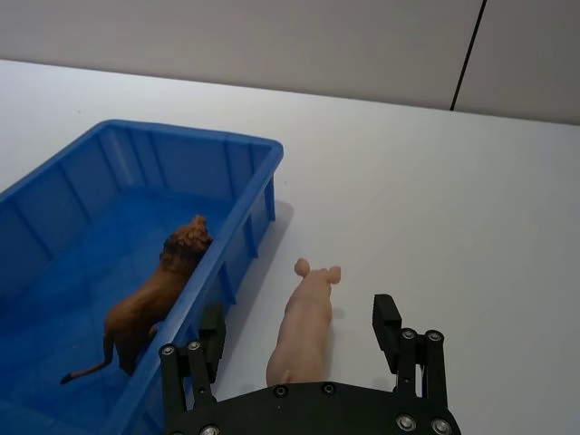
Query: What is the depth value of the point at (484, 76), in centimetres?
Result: The distance from the camera to the point at (484, 76) is 45.9 centimetres.
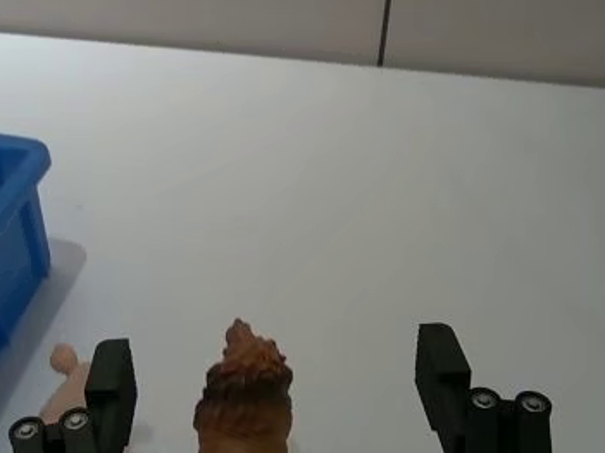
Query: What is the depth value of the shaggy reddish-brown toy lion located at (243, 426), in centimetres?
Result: The distance from the camera to the shaggy reddish-brown toy lion located at (243, 426) is 22.9 centimetres.
